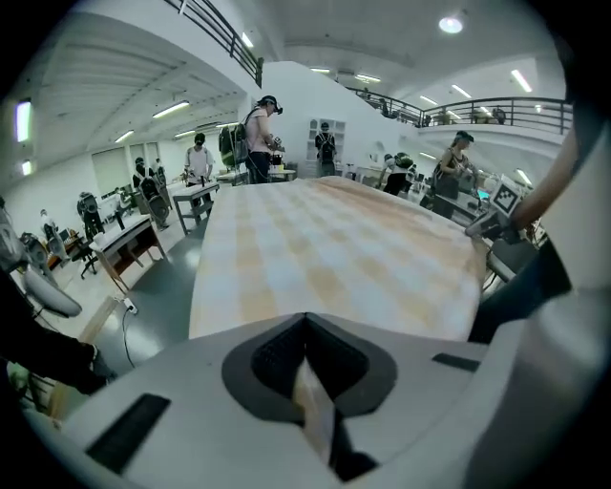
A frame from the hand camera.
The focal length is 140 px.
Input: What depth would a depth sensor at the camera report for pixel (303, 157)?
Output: 368 centimetres
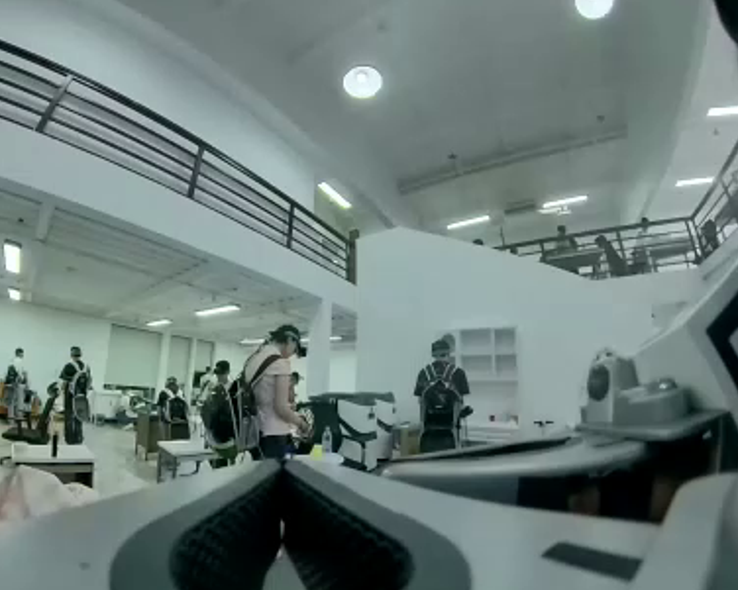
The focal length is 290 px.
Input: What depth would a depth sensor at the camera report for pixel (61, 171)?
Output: 136 centimetres
